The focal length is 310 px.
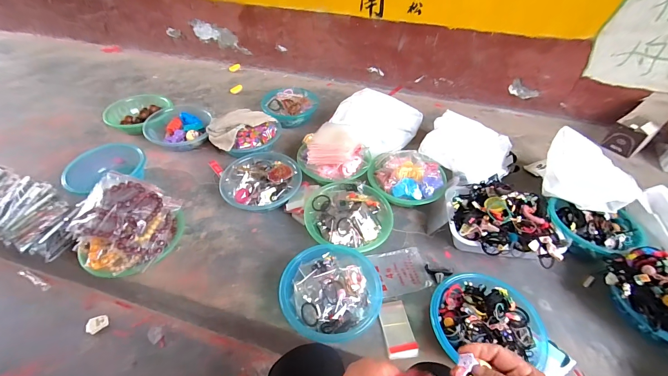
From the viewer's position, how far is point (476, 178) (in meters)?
1.003

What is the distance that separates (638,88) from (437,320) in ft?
4.384

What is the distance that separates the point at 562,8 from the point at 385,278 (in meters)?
1.180

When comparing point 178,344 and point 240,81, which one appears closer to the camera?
point 178,344

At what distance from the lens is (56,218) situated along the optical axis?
0.854 meters

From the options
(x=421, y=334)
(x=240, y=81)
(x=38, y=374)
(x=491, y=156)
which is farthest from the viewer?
(x=240, y=81)

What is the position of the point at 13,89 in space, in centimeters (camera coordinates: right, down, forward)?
(-140.3, -43.2, 135.6)

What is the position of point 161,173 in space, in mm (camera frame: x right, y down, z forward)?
(-582, -48, 1043)

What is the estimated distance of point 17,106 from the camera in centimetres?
126.3

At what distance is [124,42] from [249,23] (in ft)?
2.647

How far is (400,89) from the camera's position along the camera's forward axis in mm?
1475

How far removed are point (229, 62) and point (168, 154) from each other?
0.796 meters

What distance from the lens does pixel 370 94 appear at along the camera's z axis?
4.064 feet

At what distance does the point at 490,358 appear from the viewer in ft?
1.106

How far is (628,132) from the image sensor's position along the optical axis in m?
1.162

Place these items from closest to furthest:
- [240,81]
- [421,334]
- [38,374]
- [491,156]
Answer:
[421,334]
[38,374]
[491,156]
[240,81]

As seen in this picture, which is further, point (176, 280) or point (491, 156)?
point (491, 156)

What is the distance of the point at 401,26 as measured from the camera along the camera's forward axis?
4.328 feet

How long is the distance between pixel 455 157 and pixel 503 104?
554 mm

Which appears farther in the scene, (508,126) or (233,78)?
(233,78)

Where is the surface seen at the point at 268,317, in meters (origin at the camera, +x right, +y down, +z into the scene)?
(-0.149, 0.296, 0.708)

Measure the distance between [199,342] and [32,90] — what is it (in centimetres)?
137.5

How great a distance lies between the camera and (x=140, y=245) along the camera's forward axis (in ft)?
2.364
